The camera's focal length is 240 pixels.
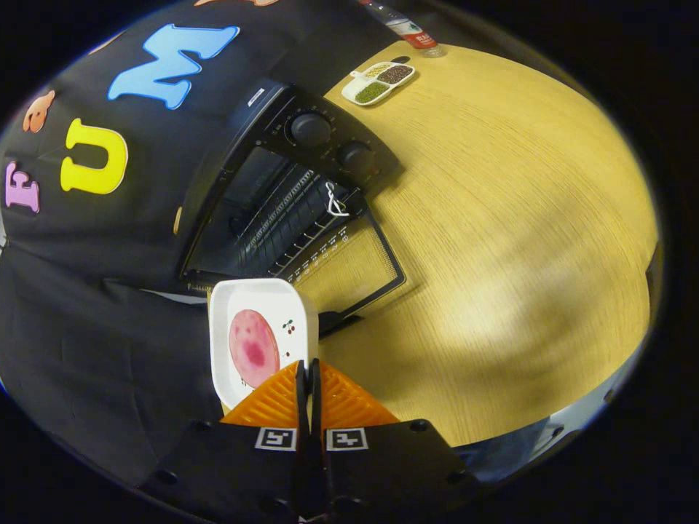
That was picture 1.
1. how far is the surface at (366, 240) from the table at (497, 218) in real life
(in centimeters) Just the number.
16.6
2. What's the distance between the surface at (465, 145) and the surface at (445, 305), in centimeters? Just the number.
21.7
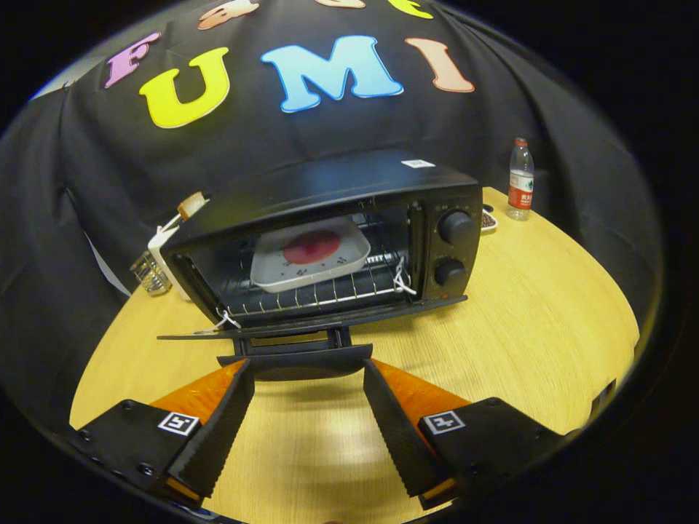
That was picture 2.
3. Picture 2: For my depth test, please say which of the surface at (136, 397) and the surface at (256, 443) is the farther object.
surface at (136, 397)
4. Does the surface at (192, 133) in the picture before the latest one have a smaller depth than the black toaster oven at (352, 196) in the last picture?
Nope.
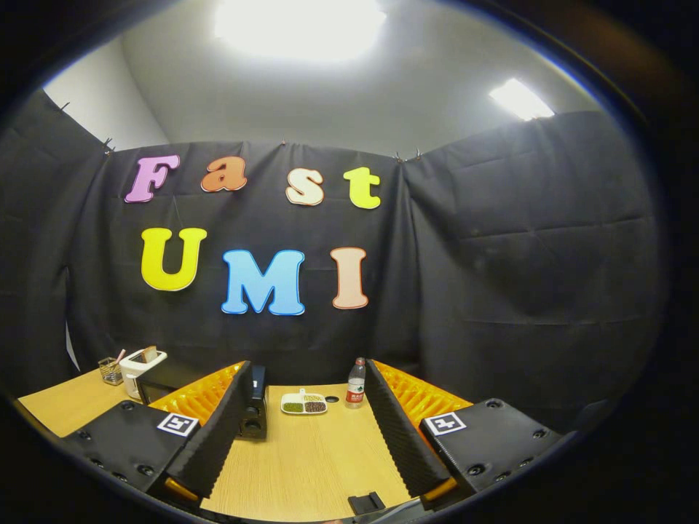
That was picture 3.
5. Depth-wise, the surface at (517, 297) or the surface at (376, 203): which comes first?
surface at (517, 297)
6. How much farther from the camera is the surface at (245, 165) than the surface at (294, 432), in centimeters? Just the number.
56.5
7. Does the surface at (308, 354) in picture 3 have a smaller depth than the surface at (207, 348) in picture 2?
Nope.
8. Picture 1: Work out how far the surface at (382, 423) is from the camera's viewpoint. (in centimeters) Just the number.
7.4
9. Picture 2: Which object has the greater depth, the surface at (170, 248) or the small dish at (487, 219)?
small dish at (487, 219)
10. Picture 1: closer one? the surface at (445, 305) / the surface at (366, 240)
surface at (445, 305)
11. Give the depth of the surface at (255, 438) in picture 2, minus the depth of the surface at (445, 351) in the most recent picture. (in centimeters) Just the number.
-66.9
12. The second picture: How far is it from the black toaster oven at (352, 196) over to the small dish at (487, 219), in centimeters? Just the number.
40.6
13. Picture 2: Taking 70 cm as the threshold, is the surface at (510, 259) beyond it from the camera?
Nope.
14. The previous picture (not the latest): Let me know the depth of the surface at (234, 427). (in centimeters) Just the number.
8.0
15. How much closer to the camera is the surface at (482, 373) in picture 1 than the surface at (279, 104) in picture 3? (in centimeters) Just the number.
169.8
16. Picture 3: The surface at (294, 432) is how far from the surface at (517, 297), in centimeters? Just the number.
84.4
